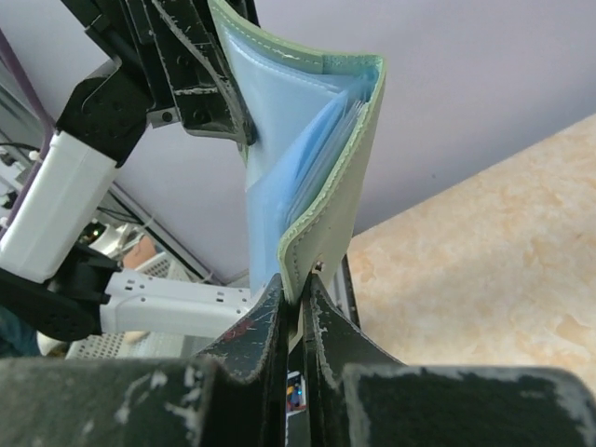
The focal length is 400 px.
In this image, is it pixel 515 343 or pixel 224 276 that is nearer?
pixel 515 343

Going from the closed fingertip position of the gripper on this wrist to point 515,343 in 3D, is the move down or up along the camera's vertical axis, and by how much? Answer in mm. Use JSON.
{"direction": "down", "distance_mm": 117}

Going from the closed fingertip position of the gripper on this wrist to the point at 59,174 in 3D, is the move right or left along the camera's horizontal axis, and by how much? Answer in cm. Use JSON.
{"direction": "left", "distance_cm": 20.8}

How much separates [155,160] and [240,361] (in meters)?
0.705

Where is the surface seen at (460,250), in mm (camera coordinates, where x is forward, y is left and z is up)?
(592, -242, -40)

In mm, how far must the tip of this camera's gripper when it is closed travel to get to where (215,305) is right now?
351

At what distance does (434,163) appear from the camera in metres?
0.730

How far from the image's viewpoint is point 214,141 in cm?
70.3

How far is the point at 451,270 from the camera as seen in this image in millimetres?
576

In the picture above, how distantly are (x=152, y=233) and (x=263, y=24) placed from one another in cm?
43.5

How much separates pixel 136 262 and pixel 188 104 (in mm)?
791

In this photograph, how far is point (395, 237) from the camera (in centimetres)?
68.9

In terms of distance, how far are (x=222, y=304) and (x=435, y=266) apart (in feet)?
1.049

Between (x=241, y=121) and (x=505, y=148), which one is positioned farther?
(x=505, y=148)

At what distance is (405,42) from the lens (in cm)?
60.9

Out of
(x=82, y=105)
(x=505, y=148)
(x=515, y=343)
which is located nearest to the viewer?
(x=82, y=105)

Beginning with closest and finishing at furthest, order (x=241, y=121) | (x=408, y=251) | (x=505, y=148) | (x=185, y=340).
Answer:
(x=241, y=121) < (x=408, y=251) < (x=505, y=148) < (x=185, y=340)

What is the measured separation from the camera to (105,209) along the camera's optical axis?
2.472ft

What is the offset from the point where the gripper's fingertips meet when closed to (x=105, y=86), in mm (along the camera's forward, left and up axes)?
(155, 144, 124)

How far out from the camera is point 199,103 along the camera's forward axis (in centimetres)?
22.5

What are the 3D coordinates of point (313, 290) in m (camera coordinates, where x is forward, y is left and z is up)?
(0.122, -0.005, -0.020)

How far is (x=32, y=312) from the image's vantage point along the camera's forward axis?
42.8cm

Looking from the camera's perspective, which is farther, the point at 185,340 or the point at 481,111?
the point at 185,340

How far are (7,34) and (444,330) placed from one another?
2.447 feet

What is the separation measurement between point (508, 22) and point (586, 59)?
149 mm

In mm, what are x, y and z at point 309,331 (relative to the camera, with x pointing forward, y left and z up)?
(96, -3, -26)

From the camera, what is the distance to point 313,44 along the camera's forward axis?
0.610m
